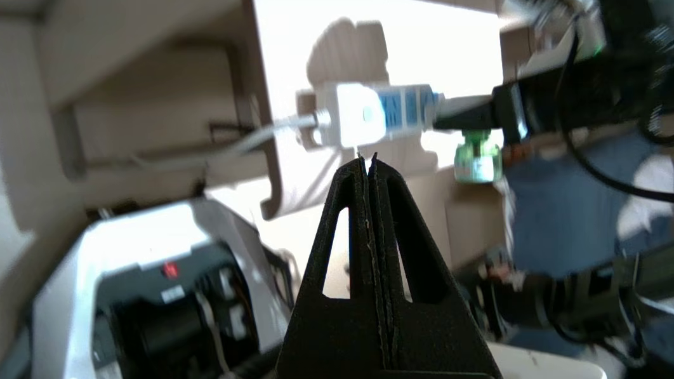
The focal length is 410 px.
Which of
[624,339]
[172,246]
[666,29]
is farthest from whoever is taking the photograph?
[172,246]

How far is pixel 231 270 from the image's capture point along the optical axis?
946 mm

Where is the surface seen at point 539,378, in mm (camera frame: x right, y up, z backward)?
(163, -152, -333)

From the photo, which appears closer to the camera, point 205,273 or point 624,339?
point 624,339

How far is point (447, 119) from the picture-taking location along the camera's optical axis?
1.342 feet

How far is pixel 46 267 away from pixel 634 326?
1080 mm

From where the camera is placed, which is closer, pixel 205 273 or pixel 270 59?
pixel 270 59

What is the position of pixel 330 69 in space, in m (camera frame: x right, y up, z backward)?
(-0.007, 0.117, -0.401)

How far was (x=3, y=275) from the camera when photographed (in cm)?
84.9

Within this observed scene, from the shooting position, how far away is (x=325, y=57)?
0.399 meters

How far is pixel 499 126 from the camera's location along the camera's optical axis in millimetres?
356

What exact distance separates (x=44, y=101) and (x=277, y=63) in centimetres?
80.2

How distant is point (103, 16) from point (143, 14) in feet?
0.417

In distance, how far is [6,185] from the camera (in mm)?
848

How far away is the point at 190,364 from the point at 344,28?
76.2cm

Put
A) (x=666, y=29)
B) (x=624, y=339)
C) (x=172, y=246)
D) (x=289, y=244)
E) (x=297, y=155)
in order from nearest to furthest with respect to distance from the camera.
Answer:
1. (x=666, y=29)
2. (x=297, y=155)
3. (x=624, y=339)
4. (x=172, y=246)
5. (x=289, y=244)

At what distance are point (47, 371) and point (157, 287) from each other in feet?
0.713

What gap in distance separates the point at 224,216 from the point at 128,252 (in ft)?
0.698

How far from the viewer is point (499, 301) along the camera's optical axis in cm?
62.7

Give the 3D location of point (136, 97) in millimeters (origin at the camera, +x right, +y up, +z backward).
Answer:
(-510, 234, -1028)

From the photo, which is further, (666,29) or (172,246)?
(172,246)

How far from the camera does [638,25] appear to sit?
10.38 inches

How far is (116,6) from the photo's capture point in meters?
0.454
